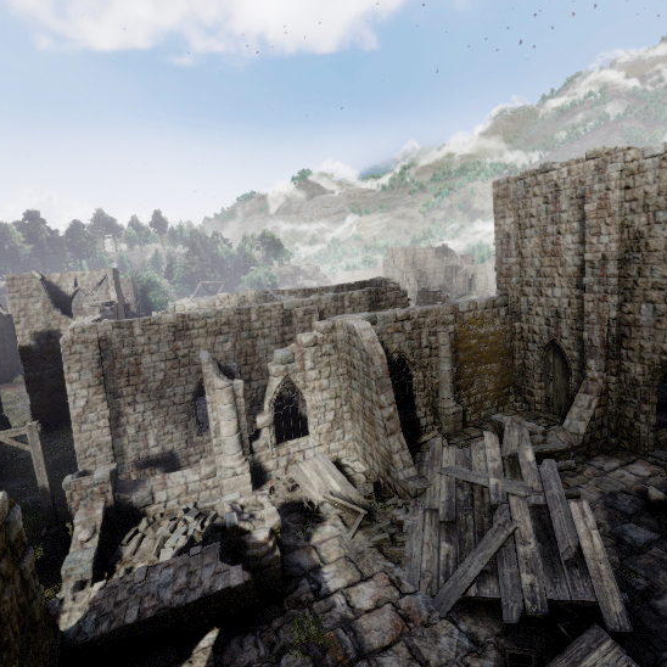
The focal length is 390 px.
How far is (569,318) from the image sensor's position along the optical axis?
57.1 feet

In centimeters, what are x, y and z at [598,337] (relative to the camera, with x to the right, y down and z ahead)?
(1085, 16, 1574)

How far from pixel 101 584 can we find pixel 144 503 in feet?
15.0

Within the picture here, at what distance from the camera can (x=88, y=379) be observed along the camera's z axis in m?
16.1

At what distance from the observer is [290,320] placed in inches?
772

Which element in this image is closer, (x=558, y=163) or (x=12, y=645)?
(x=12, y=645)

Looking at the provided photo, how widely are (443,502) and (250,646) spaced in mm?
6320

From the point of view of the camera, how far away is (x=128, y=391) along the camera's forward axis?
1704cm

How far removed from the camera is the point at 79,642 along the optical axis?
888cm

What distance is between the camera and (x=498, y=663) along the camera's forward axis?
833 cm

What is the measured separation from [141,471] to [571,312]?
20371 mm

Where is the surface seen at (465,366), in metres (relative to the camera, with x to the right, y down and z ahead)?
(6.55, 1.63, 19.26)

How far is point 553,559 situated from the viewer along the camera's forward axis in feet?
31.7

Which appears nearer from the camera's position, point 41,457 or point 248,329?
point 41,457

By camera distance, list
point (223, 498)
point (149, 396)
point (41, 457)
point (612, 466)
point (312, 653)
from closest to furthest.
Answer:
point (312, 653) < point (223, 498) < point (41, 457) < point (612, 466) < point (149, 396)

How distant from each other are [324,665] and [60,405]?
88.8 ft

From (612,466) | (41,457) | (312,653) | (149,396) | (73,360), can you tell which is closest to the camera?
(312,653)

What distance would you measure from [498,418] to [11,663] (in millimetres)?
14326

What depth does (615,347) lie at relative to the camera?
606 inches

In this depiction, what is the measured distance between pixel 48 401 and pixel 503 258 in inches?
1211

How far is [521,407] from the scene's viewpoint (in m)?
20.8

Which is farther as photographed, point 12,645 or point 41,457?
point 41,457

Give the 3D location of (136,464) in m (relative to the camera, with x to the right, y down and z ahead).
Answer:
(-8.59, 5.69, 17.54)
